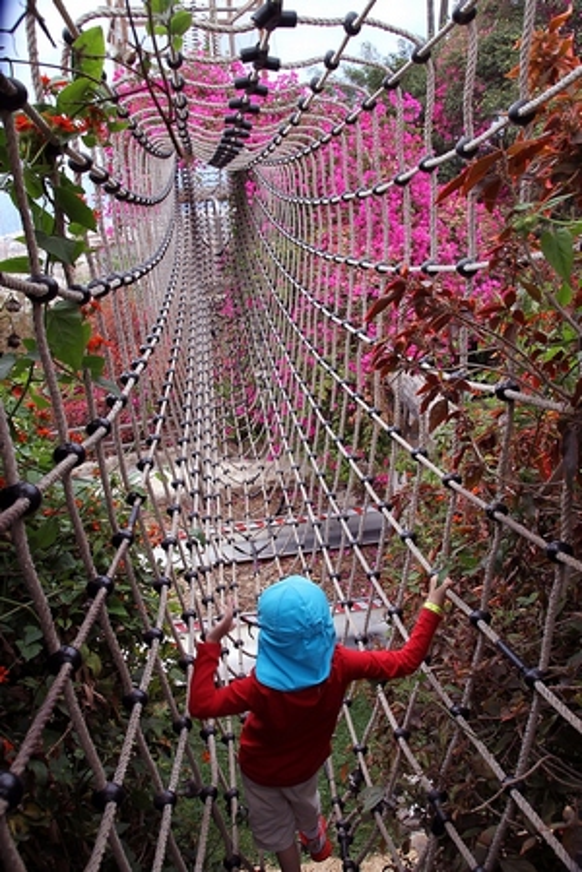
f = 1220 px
**Question:** how long is the thing, the child's blue sun hat
Roughly is fine. Tell me briefly.
**Answer:** The span of the child's blue sun hat along its longest direction is 0.3 m.

**Question:** Width across the child's blue sun hat, please. Roughly is fine. Tell me briefly.
**Answer:** The child's blue sun hat is roughly 0.2 m across.

**Question:** Give me the depth of the khaki shorts. Roughly is fine. Tell me briefly.
**Answer:** From where the picture was taken, the khaki shorts is about 3.3 m away.

**Question:** Estimate the real-world distance between the child's blue sun hat @ [293, 634] and the khaki shorts @ [282, 812]. Roughly is fine. Tell me briefly.
**Answer:** Straight-line distance, the child's blue sun hat @ [293, 634] to the khaki shorts @ [282, 812]: 0.6 m.

